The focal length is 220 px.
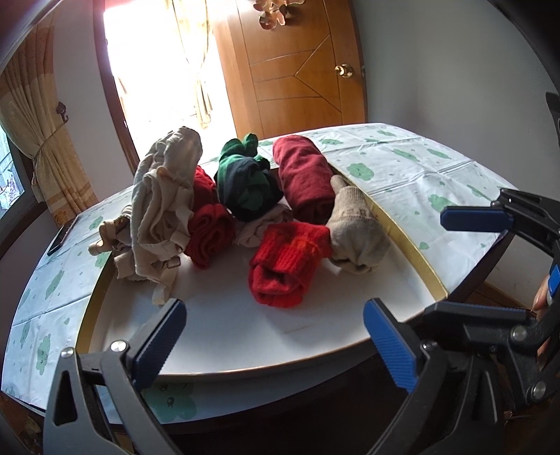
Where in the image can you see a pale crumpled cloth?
(259, 228)

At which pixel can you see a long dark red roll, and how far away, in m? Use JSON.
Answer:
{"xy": [308, 178], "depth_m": 0.210}

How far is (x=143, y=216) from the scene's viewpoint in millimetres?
169

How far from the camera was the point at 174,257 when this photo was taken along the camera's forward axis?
183 millimetres

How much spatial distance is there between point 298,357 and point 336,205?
0.124 meters

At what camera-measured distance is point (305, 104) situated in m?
0.910

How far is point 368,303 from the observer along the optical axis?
10.3cm

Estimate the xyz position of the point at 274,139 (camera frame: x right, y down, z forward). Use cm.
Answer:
(0.2, -27.3, 53.8)

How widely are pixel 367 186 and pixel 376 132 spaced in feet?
1.192

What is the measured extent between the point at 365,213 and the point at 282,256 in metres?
0.071

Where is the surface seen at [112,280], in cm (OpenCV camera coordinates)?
(-18.8, 4.7, 19.4)

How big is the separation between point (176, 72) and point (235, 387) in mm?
3140

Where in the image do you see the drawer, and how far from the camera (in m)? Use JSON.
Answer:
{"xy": [217, 325], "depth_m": 0.154}

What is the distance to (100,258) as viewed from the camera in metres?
0.255

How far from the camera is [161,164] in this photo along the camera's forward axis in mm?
182

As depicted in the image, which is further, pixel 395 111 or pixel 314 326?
pixel 395 111

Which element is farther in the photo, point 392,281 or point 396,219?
point 396,219

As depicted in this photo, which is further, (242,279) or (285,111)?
(285,111)

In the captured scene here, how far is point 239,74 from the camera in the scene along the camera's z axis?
3.345 ft

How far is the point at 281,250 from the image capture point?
154 millimetres
